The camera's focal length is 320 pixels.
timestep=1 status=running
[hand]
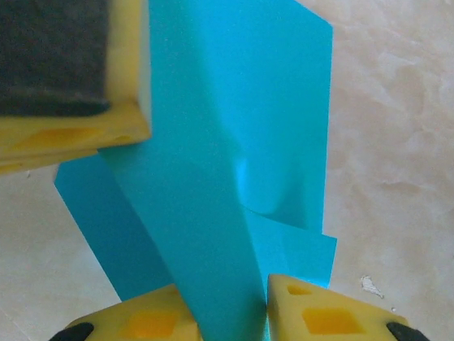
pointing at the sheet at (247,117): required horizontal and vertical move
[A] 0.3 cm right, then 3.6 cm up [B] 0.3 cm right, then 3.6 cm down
[A]
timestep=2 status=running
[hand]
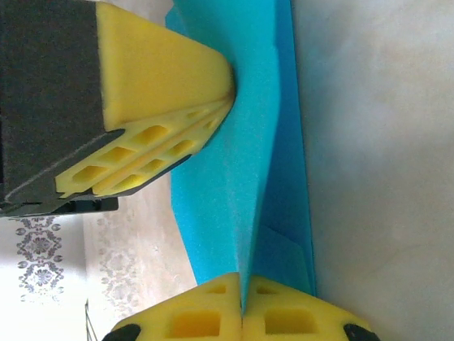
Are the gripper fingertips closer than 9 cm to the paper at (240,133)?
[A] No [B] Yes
[B]
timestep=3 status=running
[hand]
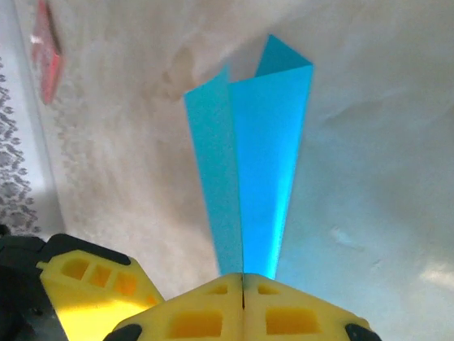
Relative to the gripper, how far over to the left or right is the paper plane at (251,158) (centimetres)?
0.5 cm right
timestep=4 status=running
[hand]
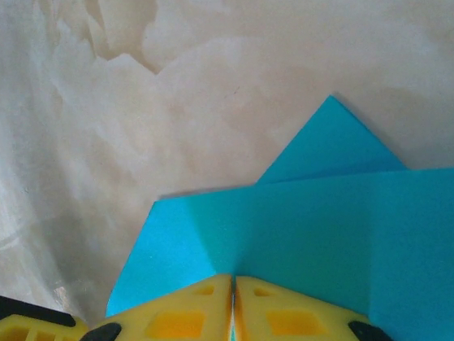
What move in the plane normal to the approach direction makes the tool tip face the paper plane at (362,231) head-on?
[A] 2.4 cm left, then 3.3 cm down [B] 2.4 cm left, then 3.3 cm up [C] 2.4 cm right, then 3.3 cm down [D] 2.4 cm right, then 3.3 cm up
[D]
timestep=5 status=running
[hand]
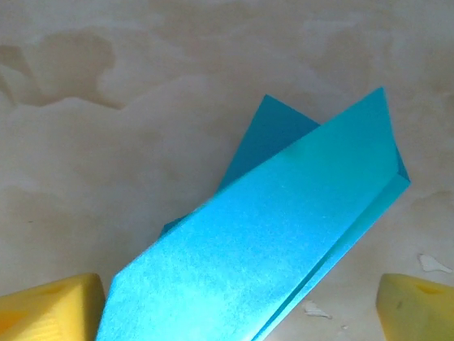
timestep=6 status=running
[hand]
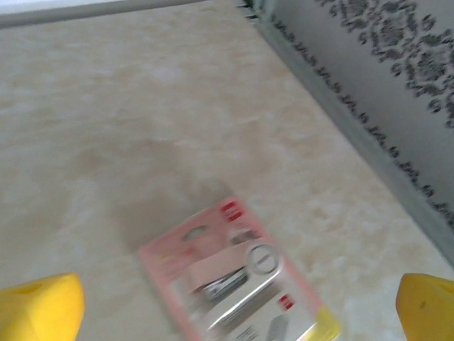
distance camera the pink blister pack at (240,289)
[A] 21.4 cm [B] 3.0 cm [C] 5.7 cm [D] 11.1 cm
[A]
